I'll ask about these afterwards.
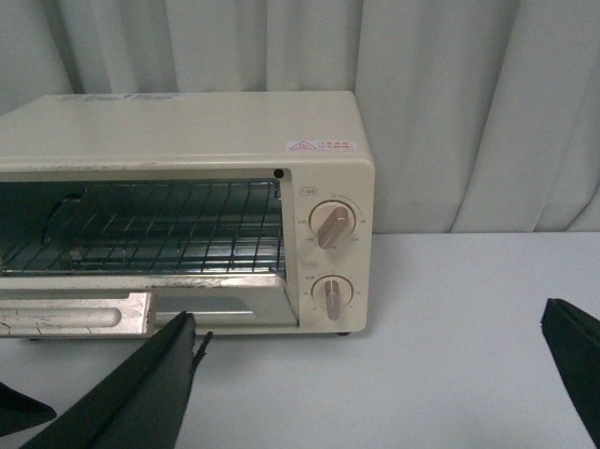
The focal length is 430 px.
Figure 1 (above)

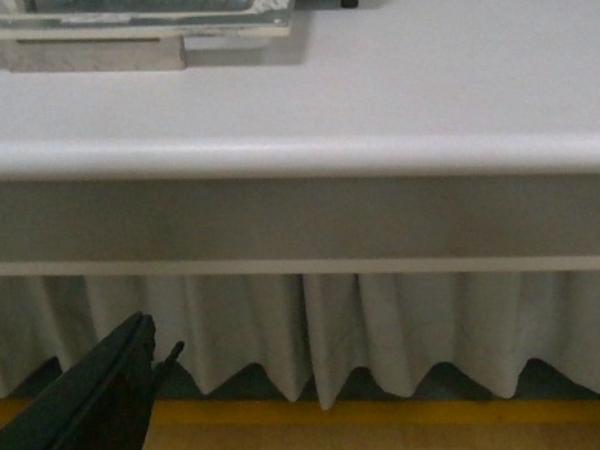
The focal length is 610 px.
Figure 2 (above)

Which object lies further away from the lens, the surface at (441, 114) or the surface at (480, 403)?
The surface at (480, 403).
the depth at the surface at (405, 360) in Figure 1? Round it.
About 42 cm.
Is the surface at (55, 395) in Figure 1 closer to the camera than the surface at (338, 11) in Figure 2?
Yes.
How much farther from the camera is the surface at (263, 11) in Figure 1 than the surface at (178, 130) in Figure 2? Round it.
7 cm.
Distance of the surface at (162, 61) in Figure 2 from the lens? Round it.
About 44 cm.
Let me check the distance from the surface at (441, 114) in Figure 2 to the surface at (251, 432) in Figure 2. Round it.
About 72 cm.
